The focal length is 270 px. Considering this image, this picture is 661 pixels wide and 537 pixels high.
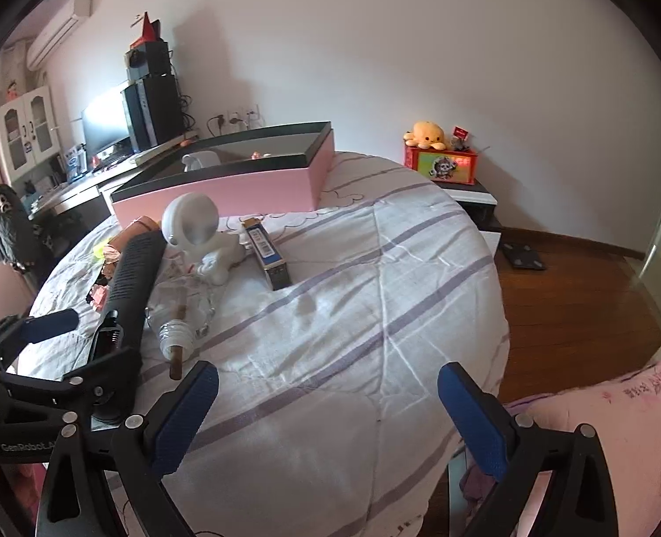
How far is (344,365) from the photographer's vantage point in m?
0.126

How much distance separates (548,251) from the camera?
136.1 centimetres

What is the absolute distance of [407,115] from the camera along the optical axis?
45.72 inches

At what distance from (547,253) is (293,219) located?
1.816m

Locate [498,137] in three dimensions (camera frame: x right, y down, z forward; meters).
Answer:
(0.907, -0.728, 1.137)

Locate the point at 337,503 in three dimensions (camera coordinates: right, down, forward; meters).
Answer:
(0.003, 0.090, 0.075)

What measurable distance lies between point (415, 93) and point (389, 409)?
4.612 feet

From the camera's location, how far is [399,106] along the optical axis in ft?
3.741

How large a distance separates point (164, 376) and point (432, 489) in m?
0.150

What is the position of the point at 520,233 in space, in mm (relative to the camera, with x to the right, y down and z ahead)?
(1235, -250, 1441)

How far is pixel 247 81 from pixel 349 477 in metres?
1.520

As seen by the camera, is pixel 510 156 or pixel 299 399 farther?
pixel 510 156

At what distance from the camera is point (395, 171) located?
1.131 ft

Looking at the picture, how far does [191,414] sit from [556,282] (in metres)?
1.716

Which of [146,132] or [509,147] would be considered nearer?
[146,132]

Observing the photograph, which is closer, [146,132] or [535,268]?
[146,132]

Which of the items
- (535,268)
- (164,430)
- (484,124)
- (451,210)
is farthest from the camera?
(535,268)

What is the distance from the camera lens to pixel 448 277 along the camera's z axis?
0.173 meters

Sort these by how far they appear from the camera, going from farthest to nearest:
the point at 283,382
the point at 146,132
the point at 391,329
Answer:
the point at 146,132 > the point at 391,329 > the point at 283,382

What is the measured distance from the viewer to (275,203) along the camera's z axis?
265mm

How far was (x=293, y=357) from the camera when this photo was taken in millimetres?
132

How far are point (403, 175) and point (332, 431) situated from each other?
31.4 centimetres

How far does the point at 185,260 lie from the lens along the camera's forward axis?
0.588ft
